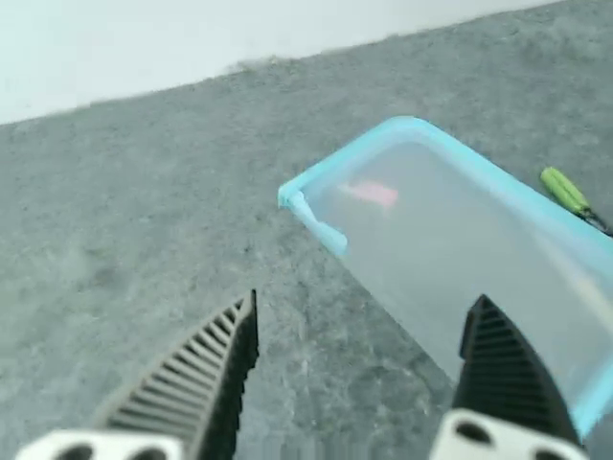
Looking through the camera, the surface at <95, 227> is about 0.274 m away.
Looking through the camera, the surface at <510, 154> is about 0.282 m away.
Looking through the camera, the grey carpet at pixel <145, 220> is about 0.274 m away.
